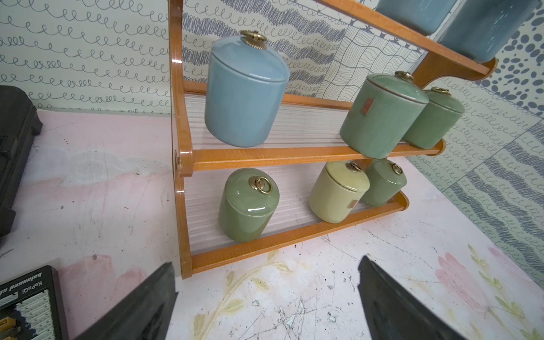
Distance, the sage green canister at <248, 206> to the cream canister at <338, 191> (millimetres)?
156 millimetres
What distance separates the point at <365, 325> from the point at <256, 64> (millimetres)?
351 millimetres
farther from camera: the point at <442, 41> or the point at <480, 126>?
the point at <480, 126>
